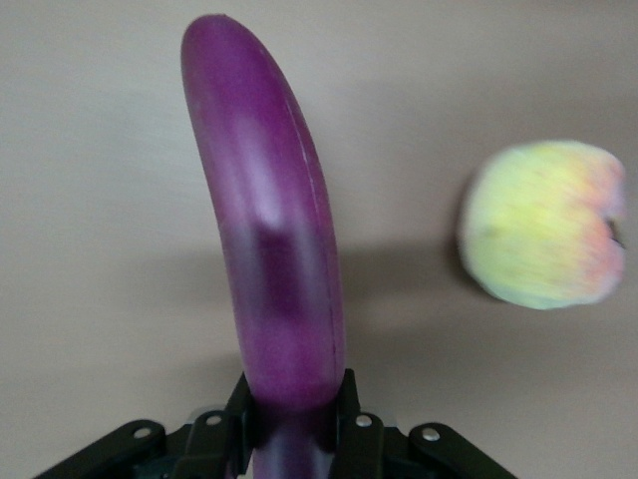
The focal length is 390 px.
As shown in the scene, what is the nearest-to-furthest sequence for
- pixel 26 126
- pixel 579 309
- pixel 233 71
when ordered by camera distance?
pixel 233 71 → pixel 26 126 → pixel 579 309

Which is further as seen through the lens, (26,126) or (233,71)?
(26,126)

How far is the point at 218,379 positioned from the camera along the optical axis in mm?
217

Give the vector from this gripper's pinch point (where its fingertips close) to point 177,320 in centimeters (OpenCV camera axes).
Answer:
(-6.9, -2.0, 4.7)

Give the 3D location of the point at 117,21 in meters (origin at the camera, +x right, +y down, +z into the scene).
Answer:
(-0.102, -0.110, 0.190)

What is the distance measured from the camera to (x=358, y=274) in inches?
8.49

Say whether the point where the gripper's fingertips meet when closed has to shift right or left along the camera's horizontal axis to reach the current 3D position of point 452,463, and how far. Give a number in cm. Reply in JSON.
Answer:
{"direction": "right", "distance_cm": 4.3}

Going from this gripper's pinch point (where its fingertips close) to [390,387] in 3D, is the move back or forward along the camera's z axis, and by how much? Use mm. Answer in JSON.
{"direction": "forward", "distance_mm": 62}

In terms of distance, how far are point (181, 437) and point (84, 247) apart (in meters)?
0.132

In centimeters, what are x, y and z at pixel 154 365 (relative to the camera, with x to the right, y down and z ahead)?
(-9.3, 6.8, 21.3)

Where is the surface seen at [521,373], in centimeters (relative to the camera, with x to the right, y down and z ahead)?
(12.2, 8.0, 23.5)

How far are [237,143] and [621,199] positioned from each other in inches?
6.06

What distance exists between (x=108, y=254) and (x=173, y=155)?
6.3 centimetres

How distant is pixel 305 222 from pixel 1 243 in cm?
18.2

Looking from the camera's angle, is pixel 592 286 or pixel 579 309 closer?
pixel 592 286

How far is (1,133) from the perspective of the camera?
0.192 metres

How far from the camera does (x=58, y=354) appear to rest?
20.7 cm

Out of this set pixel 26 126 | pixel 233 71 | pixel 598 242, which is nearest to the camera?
pixel 233 71

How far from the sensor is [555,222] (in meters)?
0.149

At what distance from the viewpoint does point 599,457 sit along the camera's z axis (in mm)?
248

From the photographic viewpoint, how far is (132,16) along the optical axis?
191 mm

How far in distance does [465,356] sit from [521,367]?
38 mm

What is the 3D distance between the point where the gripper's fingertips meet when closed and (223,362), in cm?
6.9

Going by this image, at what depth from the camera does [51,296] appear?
8.01 inches

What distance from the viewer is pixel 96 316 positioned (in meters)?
0.207

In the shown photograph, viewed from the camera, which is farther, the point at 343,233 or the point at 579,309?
the point at 579,309

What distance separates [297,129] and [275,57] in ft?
0.354
